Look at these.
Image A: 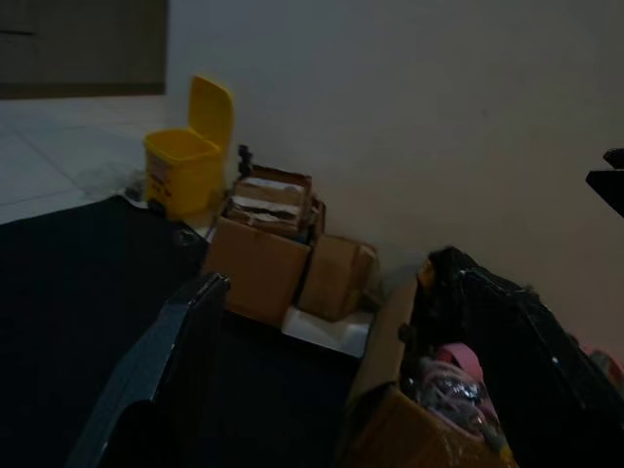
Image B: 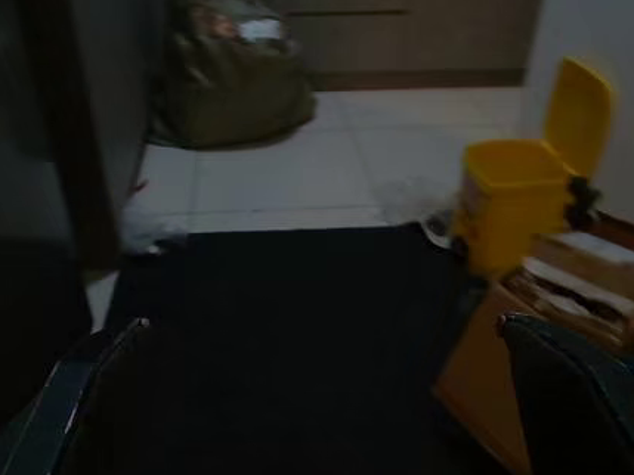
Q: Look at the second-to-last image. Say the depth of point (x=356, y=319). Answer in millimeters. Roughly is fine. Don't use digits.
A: one thousand thirty-nine millimetres
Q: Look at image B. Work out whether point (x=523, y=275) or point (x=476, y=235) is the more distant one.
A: point (x=476, y=235)
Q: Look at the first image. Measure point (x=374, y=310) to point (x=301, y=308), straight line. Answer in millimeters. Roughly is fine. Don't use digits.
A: two hundred twenty-one millimetres
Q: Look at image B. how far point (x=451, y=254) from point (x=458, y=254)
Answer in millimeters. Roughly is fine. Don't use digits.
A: eighteen millimetres
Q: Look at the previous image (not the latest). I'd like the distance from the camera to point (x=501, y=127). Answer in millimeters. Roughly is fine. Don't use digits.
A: eight hundred eighty-nine millimetres
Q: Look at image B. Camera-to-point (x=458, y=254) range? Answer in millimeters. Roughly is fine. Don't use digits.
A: one thousand four hundred twenty-five millimetres
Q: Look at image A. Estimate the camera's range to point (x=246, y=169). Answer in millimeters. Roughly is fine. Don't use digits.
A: one thousand one hundred four millimetres
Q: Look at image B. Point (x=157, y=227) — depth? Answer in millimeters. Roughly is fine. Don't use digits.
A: one thousand four hundred fifty millimetres
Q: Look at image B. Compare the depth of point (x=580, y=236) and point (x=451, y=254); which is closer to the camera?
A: point (x=580, y=236)
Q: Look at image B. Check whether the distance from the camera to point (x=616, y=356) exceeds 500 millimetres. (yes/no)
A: yes
